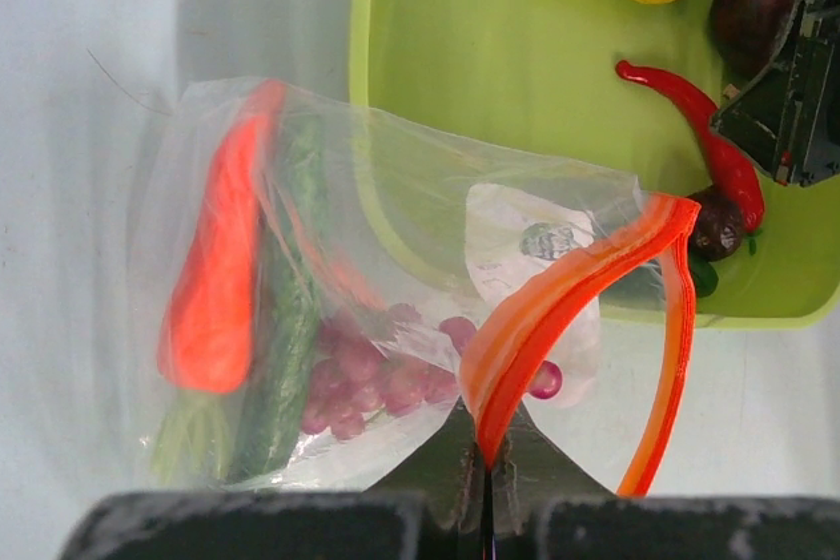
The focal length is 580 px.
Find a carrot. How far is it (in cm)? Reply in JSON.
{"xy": [205, 345], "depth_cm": 26.8}
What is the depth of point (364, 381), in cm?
31.4
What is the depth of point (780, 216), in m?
0.447
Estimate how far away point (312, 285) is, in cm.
31.0
